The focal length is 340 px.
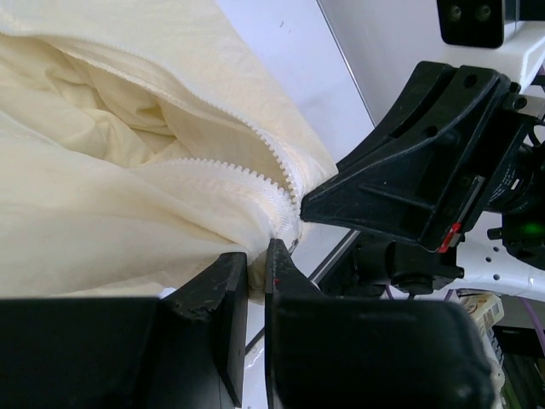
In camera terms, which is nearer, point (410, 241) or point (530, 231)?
point (410, 241)

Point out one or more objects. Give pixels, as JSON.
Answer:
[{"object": "white toothed zipper", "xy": [242, 172]}]

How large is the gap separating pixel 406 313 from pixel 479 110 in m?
0.181

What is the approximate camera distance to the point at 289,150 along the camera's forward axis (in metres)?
0.172

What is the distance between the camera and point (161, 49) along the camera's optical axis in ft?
0.745

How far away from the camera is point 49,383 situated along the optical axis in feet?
0.096

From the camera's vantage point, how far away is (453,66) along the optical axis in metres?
0.188

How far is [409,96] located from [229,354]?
179 millimetres

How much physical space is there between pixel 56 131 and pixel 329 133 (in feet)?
1.285

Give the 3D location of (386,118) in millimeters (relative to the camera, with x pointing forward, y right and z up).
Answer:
(193, 66, 52)

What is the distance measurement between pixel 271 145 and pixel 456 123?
95 mm

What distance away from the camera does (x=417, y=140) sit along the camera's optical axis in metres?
0.173

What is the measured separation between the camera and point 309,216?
17.3cm

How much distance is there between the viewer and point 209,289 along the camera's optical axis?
88 mm

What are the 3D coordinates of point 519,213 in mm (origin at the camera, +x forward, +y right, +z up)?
(256, 191, -4)

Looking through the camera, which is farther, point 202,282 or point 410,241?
point 410,241

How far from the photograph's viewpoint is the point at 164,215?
0.157 metres
